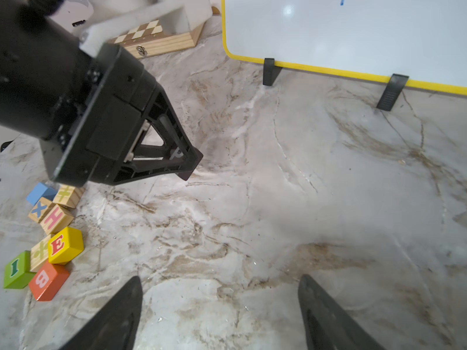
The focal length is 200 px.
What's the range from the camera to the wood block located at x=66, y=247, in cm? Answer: Roughly 22.1 cm.
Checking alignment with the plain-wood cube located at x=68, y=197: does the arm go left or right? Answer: My answer: left.
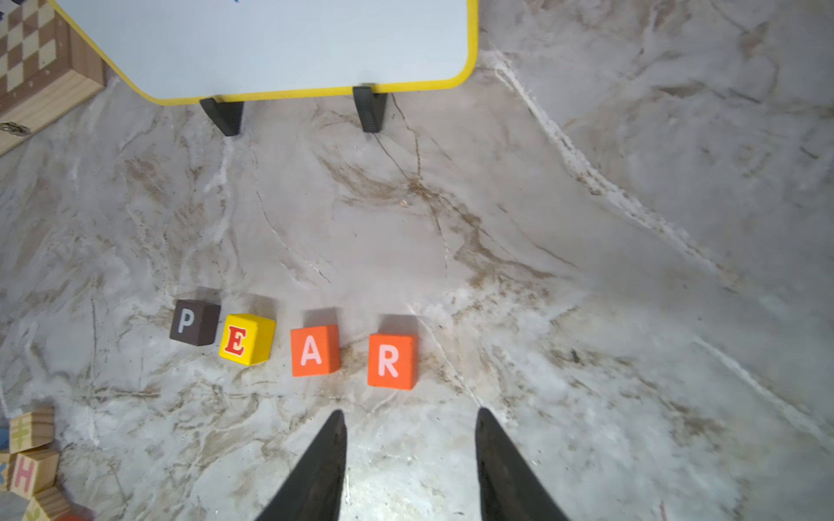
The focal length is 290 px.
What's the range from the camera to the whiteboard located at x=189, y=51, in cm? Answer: Roughly 21.5 cm.
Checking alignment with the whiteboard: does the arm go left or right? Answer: My answer: left.
